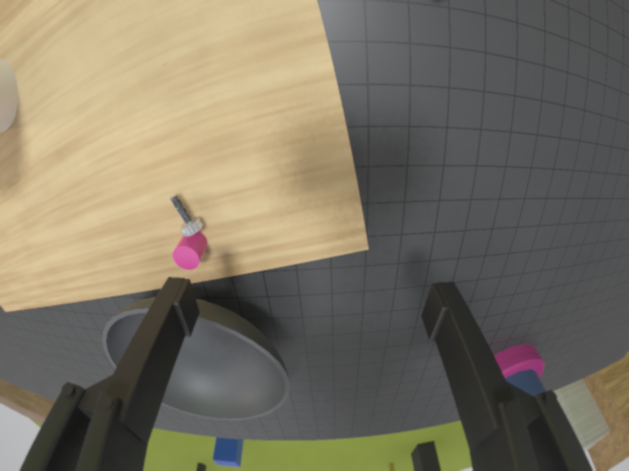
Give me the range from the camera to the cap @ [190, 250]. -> Estimated at 147mm.
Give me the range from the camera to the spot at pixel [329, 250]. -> Estimated at 169mm.
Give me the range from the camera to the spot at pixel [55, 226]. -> Estimated at 156mm.
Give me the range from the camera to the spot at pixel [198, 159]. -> Estimated at 140mm.
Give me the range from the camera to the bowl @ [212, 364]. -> Estimated at 220mm.
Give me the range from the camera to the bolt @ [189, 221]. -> Estimated at 149mm.
